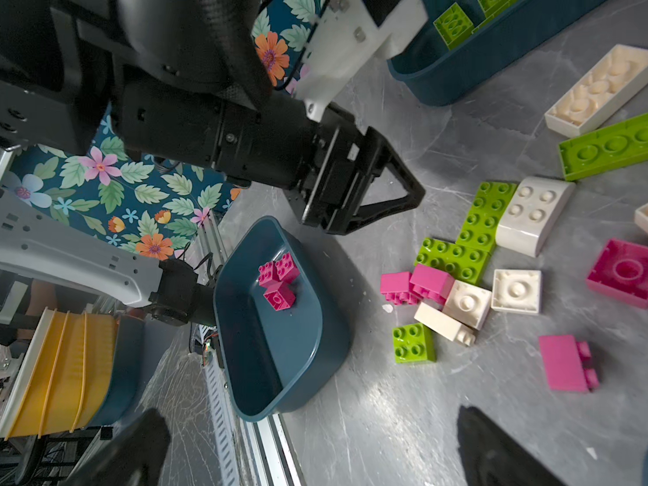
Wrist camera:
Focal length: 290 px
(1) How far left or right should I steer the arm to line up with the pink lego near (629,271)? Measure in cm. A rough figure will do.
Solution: 21 cm right.
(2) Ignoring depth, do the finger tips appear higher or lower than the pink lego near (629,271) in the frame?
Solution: Lower.
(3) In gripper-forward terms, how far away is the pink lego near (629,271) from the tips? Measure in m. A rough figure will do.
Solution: 0.10 m.
